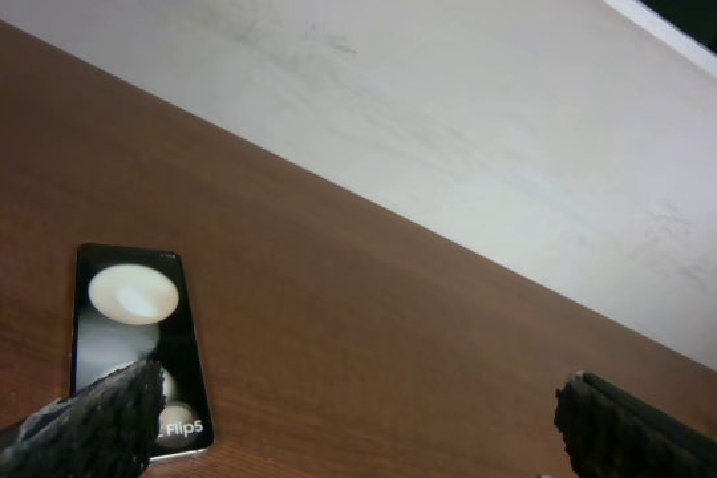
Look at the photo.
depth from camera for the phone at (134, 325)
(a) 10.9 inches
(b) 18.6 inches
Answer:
(a) 10.9 inches
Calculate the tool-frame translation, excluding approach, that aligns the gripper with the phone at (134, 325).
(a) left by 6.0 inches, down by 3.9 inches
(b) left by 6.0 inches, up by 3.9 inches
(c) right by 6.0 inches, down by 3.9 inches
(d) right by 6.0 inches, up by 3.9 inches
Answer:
(a) left by 6.0 inches, down by 3.9 inches
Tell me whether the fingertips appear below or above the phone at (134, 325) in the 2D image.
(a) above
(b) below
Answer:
(b) below
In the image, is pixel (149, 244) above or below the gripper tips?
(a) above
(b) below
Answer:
(a) above
